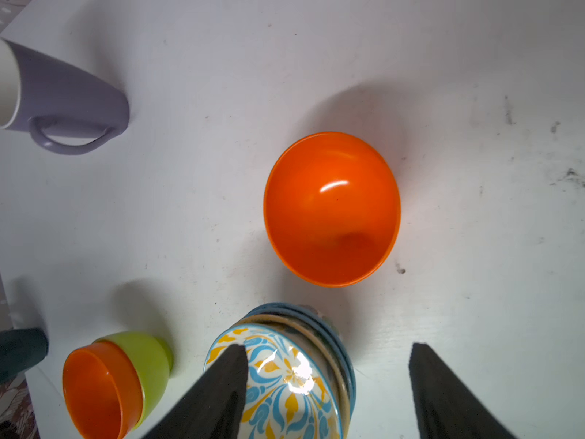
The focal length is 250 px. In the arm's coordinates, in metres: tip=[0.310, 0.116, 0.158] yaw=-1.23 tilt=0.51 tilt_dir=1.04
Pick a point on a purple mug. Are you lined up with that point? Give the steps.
Purple mug: at (40, 96)
Going straight down, the gripper lands at: (371, 280)
Error right in the image ≈ -0.323 m
Error up in the image ≈ 0.148 m
Image right, in the arm's axes = (cos(yaw), sin(yaw)) = (cos(-1.23), sin(-1.23)) = (0.334, -0.942)
Image up, in the arm's axes = (-sin(yaw), cos(yaw)) = (0.942, 0.334)
Move = error right × image right + error up × image up = -0.323 × (0.334, -0.942) + 0.148 × (0.942, 0.334) = (0.032, 0.354) m
Goal = tip + move = (0.310, 0.116) + (0.032, 0.354) = (0.342, 0.470) m
Distance to move = √(0.032² + 0.354²) = 0.355 m
Lined up (within 0.02 m)? 0.355 ≥ 0.02, so no
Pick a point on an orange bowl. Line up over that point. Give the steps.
Orange bowl: at (332, 195)
Going straight down, the gripper lands at: (371, 280)
Error right in the image ≈ -0.046 m
Error up in the image ≈ 0.059 m
Image right, in the arm's axes = (cos(yaw), sin(yaw)) = (cos(-1.23), sin(-1.23)) = (0.334, -0.942)
Image up, in the arm's axes = (-sin(yaw), cos(yaw)) = (0.942, 0.334)
Move = error right × image right + error up × image up = -0.046 × (0.334, -0.942) + 0.059 × (0.942, 0.334) = (0.040, 0.063) m
Goal = tip + move = (0.310, 0.116) + (0.040, 0.063) = (0.350, 0.179) m
Distance to move = √(0.040² + 0.063²) = 0.075 m
Lined up already (within 0.02 m)? 0.075 ≥ 0.02, so no
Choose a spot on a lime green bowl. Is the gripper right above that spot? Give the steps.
Lime green bowl: at (147, 351)
Going straight down, the gripper lands at: (371, 280)
Error right in the image ≈ -0.275 m
Error up in the image ≈ -0.120 m
Image right, in the arm's axes = (cos(yaw), sin(yaw)) = (cos(-1.23), sin(-1.23)) = (0.334, -0.942)
Image up, in the arm's axes = (-sin(yaw), cos(yaw)) = (0.942, 0.334)
Move = error right × image right + error up × image up = -0.275 × (0.334, -0.942) + (-0.120) × (0.942, 0.334) = (-0.205, 0.219) m
Goal = tip + move = (0.310, 0.116) + (-0.205, 0.219) = (0.105, 0.335) m
Distance to move = √((-0.205)² + 0.219²) = 0.300 m
Lined up (within 0.02 m)? 0.300 ≥ 0.02, so no
